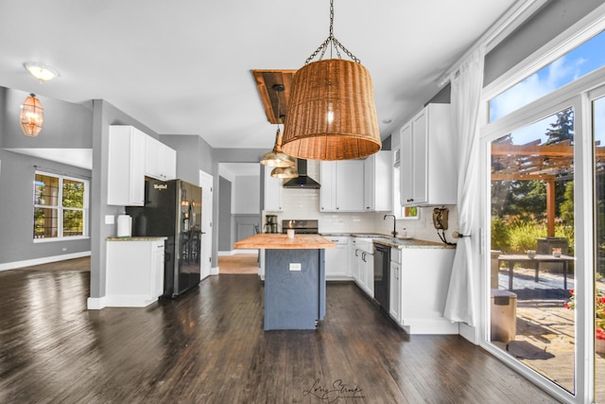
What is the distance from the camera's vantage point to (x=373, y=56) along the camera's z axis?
9.79 ft

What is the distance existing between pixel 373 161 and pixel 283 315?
3.34 m

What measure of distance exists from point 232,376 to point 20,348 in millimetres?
2023

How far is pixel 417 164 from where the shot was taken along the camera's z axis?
3455mm

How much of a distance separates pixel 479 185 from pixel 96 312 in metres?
4.54

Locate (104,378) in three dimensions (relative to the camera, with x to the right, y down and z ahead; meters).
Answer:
(-1.43, 1.27, 2.24)

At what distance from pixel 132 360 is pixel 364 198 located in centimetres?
458

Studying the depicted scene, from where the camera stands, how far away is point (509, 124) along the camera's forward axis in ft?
8.36

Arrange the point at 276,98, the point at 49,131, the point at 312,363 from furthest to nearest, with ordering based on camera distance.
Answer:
the point at 49,131 > the point at 276,98 > the point at 312,363

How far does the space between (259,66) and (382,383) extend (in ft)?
9.95

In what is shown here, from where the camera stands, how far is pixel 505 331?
2.61m

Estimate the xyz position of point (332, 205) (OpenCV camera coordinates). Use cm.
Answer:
(58, 7, 610)

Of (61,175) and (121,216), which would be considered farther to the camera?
(61,175)

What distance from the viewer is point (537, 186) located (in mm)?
2252

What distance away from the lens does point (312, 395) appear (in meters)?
2.04

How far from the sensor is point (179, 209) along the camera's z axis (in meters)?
4.55

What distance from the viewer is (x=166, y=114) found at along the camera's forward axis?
4652mm

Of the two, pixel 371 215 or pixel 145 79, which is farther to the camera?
pixel 371 215

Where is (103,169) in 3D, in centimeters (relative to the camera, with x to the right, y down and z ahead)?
(-257, -42, 402)

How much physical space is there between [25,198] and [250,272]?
5.32 meters

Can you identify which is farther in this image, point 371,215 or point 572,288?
point 371,215

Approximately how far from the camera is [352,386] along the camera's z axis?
2.15 metres

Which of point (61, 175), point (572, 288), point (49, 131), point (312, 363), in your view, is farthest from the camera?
point (61, 175)
